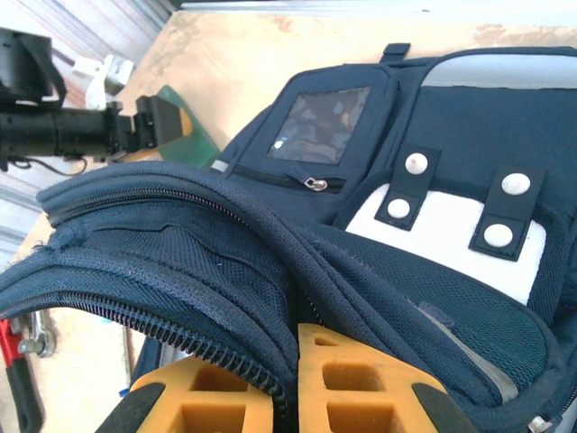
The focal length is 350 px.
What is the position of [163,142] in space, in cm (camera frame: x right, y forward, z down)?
(-14.3, 39.6, -8.2)

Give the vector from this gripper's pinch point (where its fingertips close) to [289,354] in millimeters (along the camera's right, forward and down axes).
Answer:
(-1, -26, -9)

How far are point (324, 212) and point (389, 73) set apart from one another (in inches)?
5.06

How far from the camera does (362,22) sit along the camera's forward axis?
438 millimetres

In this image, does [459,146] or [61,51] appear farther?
[61,51]

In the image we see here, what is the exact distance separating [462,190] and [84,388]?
48.8 cm

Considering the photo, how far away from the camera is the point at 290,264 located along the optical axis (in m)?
0.083

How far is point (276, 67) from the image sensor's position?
0.487m

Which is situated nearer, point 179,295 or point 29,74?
point 179,295

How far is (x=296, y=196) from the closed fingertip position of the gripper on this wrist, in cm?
20.1

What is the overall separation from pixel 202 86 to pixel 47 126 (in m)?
0.261

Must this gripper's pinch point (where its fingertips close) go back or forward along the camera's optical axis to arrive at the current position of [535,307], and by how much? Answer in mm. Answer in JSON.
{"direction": "forward", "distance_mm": 86}

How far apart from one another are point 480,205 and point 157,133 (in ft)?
1.092

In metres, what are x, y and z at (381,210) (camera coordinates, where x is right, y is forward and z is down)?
(0.061, 0.237, -0.003)

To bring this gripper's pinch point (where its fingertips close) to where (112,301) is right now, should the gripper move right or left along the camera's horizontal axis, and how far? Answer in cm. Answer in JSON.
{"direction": "left", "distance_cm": 3.2}

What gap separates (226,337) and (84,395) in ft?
1.615

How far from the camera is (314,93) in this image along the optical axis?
12.74 inches

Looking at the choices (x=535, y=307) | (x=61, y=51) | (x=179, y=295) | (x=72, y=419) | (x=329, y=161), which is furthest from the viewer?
(x=61, y=51)

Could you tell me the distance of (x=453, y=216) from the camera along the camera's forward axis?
21.9 centimetres

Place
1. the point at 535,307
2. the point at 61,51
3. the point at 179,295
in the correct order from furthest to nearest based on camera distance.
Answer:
1. the point at 61,51
2. the point at 535,307
3. the point at 179,295

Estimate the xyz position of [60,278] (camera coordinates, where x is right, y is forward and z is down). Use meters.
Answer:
(-0.042, 0.063, 0.011)

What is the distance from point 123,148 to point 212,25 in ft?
1.143

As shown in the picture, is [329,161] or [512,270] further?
[329,161]

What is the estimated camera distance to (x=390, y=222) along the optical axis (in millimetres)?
230

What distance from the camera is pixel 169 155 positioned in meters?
0.417

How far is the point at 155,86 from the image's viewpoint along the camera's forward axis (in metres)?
0.634

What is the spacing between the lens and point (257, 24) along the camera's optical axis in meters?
0.548
